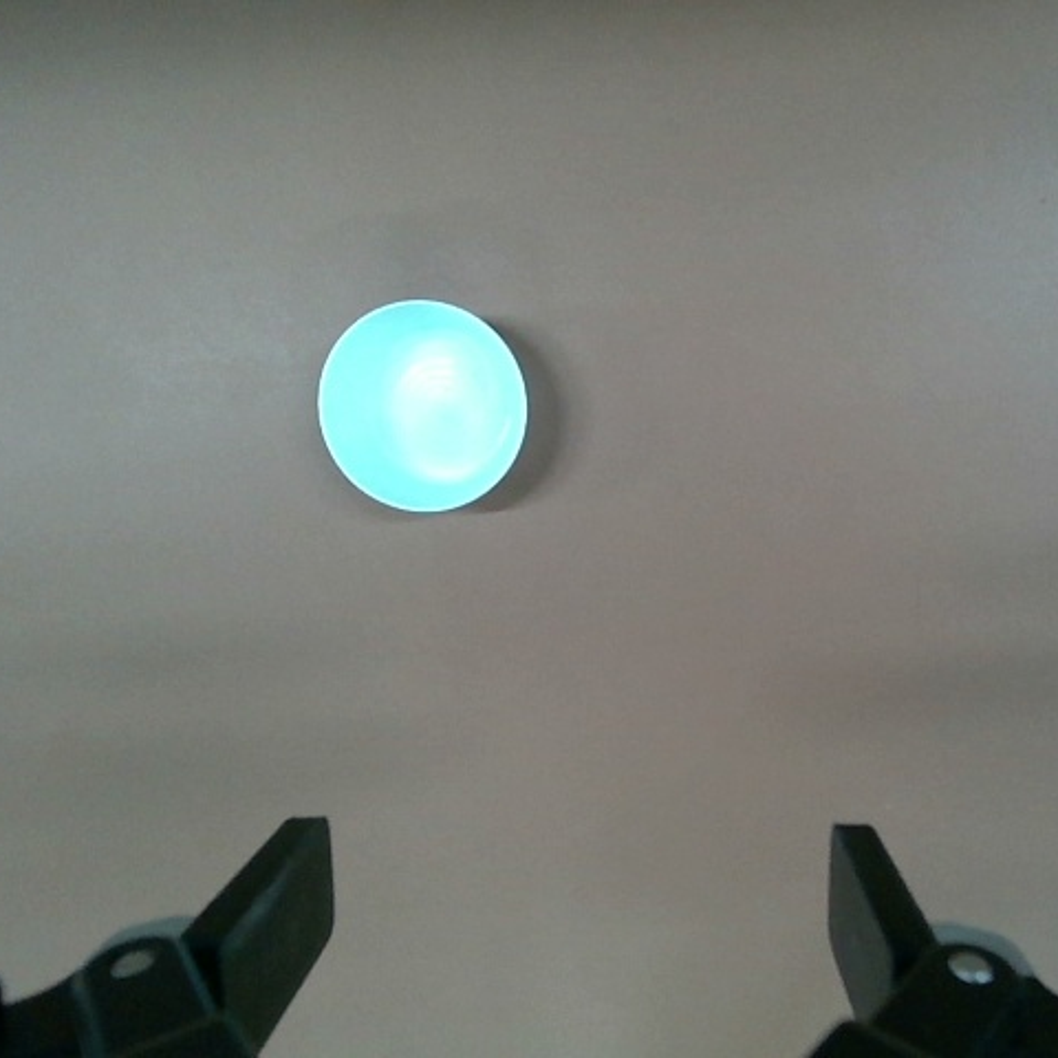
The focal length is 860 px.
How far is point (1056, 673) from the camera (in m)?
0.54
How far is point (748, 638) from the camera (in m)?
0.54
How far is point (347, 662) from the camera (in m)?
0.55
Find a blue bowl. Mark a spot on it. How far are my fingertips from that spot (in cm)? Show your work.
Where the fingertips would meet: pixel (588, 842), depth ≈ 16.4 cm
Blue bowl: pixel (424, 406), depth ≈ 51.9 cm
Forward = object depth - fingertip depth = 51.9 - 16.4 = 35.5 cm
Right of the fingertips ≈ -12.3 cm
Down from the fingertips ≈ -13.6 cm
Total distance = sqrt(forward^2 + right^2 + down^2) = sqrt(35.5^2 + (-12.3)^2 + (-13.6)^2) = 40.0 cm
